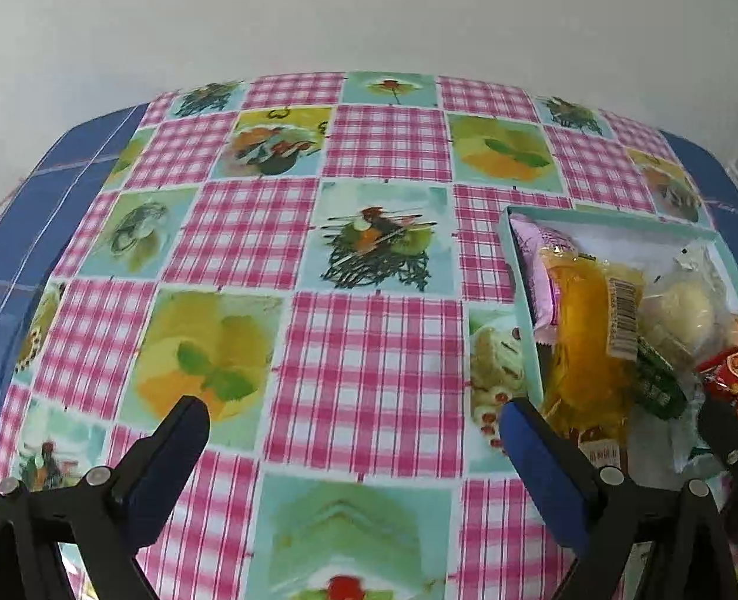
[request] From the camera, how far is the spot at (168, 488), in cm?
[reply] The image puts the spot at (168, 488) at a depth of 7.3 cm.
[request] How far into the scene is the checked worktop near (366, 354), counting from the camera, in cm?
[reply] The checked worktop near (366, 354) is at a depth of 23.4 cm.
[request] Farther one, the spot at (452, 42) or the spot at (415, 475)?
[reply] From the camera's viewpoint, the farther of the spot at (452, 42) and the spot at (415, 475) is the spot at (452, 42).
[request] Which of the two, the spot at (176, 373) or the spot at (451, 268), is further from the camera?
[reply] As for the spot at (176, 373) and the spot at (451, 268), the farther away is the spot at (451, 268).
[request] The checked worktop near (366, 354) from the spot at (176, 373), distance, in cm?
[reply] The Euclidean distance from the checked worktop near (366, 354) to the spot at (176, 373) measures 13.6 cm.
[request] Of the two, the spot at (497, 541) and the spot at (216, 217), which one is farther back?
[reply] Of the pair the spot at (497, 541) and the spot at (216, 217), the one farther out is the spot at (216, 217).
